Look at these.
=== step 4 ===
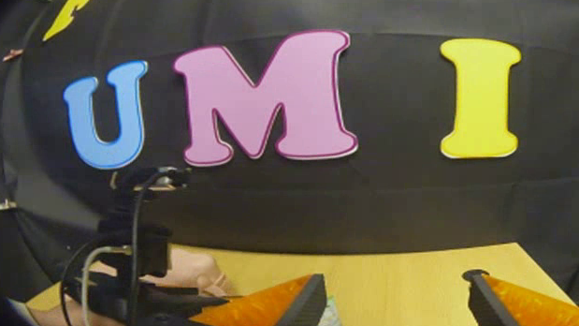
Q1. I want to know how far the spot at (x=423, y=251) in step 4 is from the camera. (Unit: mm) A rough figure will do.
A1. 612 millimetres

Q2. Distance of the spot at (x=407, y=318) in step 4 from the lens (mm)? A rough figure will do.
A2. 409 millimetres

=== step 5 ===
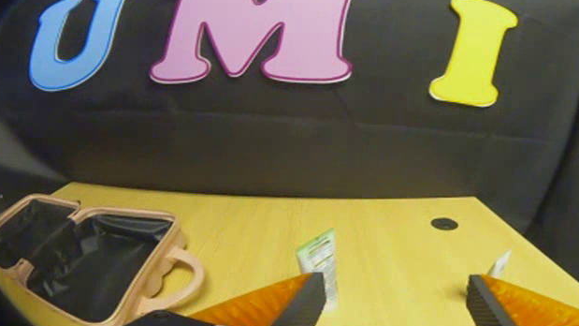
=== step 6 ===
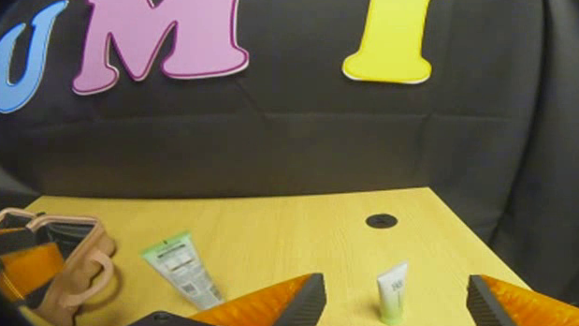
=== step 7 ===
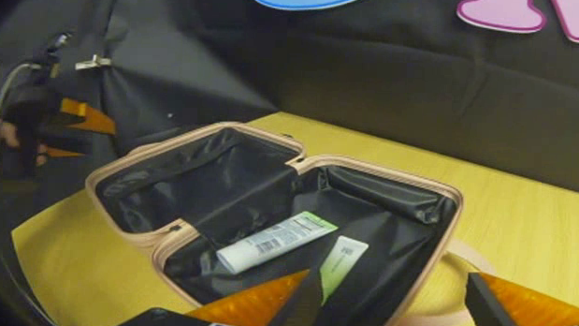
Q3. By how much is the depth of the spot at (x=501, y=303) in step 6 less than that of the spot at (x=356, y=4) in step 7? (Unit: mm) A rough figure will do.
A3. 320 millimetres

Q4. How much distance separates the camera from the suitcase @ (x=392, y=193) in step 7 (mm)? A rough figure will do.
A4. 359 millimetres

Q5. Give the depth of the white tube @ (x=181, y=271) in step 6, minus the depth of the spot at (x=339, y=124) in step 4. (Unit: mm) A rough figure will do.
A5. -282 millimetres

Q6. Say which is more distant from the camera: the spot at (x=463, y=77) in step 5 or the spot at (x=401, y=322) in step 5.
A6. the spot at (x=463, y=77) in step 5

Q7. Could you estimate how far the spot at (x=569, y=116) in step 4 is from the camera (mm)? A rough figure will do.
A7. 447 millimetres

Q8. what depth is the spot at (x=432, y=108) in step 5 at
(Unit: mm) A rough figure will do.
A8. 533 millimetres

